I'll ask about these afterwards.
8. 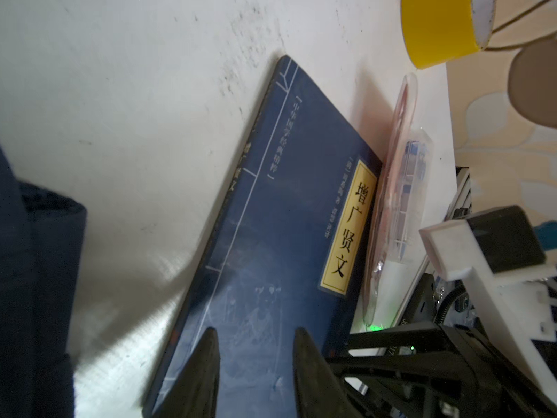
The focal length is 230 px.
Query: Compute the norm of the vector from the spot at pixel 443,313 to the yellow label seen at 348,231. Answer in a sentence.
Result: The spot at pixel 443,313 and the yellow label seen at 348,231 are 27.4 centimeters apart.
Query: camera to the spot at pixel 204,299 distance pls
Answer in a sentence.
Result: In camera coordinates, the spot at pixel 204,299 has a depth of 10.8 centimeters.
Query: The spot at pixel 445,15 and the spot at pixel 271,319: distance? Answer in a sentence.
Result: The direct distance between the spot at pixel 445,15 and the spot at pixel 271,319 works out to 26.6 centimeters.
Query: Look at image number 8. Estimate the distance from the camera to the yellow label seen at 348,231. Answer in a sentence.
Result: The distance from the camera to the yellow label seen at 348,231 is 18.2 centimeters.
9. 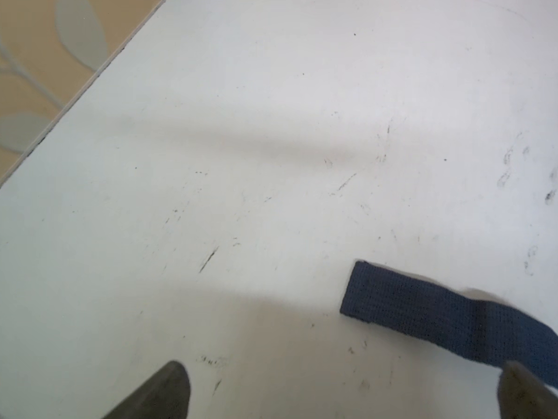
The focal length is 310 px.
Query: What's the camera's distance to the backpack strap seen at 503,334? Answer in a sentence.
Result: The backpack strap seen at 503,334 is at a depth of 11.6 centimeters.
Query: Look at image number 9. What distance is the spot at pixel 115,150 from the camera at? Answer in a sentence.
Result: Along the camera's viewing axis, the spot at pixel 115,150 is 23.4 centimeters out.
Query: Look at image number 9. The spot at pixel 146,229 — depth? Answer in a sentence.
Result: As far as I can tell, the spot at pixel 146,229 is 19.3 centimeters from the camera.
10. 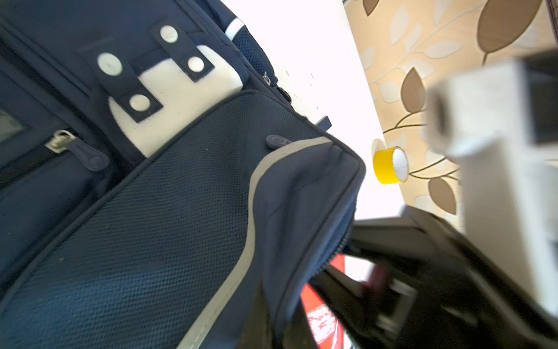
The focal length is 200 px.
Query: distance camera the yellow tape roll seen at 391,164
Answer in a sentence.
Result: From the lens, the yellow tape roll seen at 391,164 is about 47.9 centimeters away.
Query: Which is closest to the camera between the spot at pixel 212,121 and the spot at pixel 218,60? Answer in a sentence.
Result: Of the spot at pixel 212,121 and the spot at pixel 218,60, the one in front from the camera's view is the spot at pixel 212,121.
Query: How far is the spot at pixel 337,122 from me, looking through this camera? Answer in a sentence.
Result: From the lens, the spot at pixel 337,122 is about 44.8 centimeters away.
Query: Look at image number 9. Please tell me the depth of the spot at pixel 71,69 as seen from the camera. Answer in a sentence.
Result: The camera sees the spot at pixel 71,69 at a depth of 30.9 centimeters.
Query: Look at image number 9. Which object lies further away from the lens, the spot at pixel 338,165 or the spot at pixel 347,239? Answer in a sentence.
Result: Of the spot at pixel 338,165 and the spot at pixel 347,239, the more remote from the camera is the spot at pixel 338,165.
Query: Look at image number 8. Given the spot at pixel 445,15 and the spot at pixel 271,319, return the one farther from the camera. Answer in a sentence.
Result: Between the spot at pixel 445,15 and the spot at pixel 271,319, the greater distance from the camera belongs to the spot at pixel 445,15.
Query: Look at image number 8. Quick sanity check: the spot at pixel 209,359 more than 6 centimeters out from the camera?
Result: yep
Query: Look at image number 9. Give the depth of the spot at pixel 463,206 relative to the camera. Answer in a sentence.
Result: The distance between the lens and the spot at pixel 463,206 is 15.1 centimeters.
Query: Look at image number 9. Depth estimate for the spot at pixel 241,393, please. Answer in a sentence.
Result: The spot at pixel 241,393 lies at roughly 13.8 centimeters from the camera.
